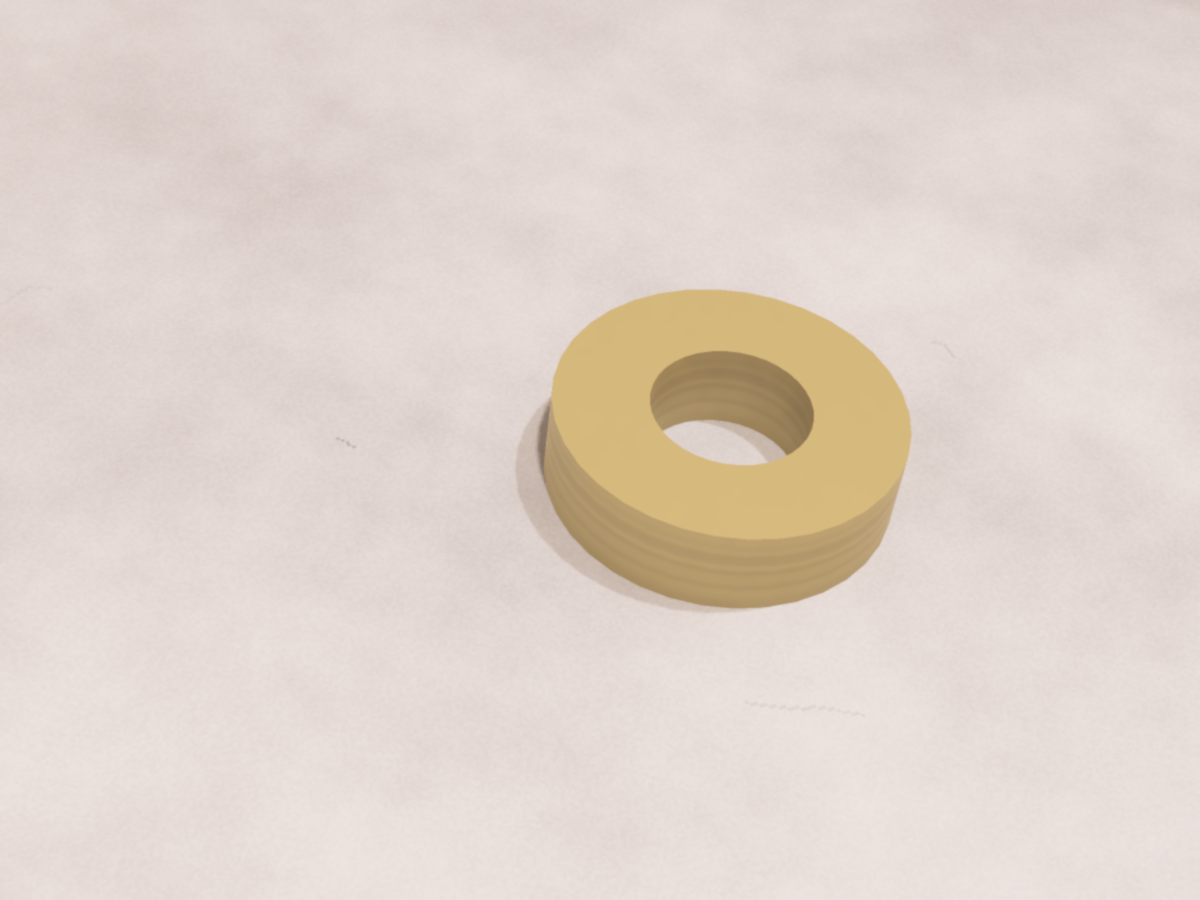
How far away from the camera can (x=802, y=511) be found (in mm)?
368

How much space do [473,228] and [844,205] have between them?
0.088 meters

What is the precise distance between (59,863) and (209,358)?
0.122 metres

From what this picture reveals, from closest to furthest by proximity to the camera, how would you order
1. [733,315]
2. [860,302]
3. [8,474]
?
[8,474]
[733,315]
[860,302]

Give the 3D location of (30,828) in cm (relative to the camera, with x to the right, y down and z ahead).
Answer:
(-9.3, 6.2, 32.6)

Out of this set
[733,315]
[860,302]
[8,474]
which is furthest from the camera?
[860,302]

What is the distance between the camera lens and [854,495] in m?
0.373

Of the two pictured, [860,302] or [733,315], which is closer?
[733,315]

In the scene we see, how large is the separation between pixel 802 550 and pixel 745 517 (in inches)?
0.48

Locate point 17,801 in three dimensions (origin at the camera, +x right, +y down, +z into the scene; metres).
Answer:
(-0.096, 0.058, 0.330)

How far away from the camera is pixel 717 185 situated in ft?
1.538

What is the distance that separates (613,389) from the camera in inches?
15.24

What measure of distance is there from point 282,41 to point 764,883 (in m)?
0.258

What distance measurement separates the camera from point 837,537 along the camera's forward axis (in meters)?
0.370

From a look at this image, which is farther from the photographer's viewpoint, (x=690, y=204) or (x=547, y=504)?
(x=690, y=204)

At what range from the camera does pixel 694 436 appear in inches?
16.05

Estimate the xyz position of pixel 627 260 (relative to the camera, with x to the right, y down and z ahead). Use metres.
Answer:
(0.006, -0.042, 0.446)

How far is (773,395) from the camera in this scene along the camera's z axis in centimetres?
40.2

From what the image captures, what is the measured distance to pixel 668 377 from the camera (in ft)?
1.300

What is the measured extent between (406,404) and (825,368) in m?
0.085

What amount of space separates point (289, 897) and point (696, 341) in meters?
0.140

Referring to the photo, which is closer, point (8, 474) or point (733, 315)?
point (8, 474)

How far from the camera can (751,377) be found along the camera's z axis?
0.402 meters
